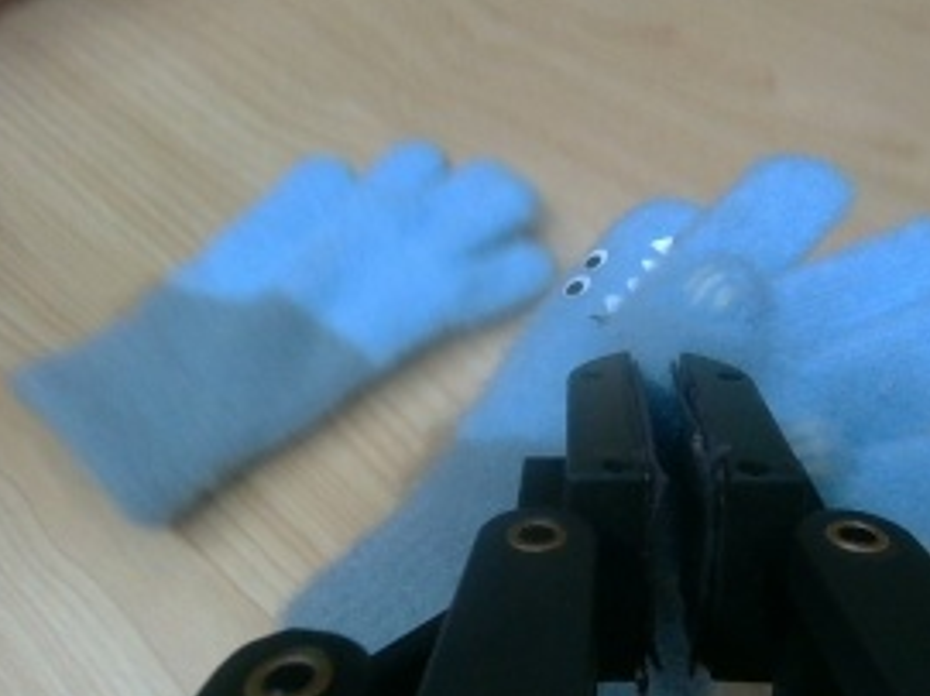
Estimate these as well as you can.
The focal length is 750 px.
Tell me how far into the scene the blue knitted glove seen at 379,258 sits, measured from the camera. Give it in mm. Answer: The camera is 195 mm from the blue knitted glove seen at 379,258.
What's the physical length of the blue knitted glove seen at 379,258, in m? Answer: About 0.129 m, I think.
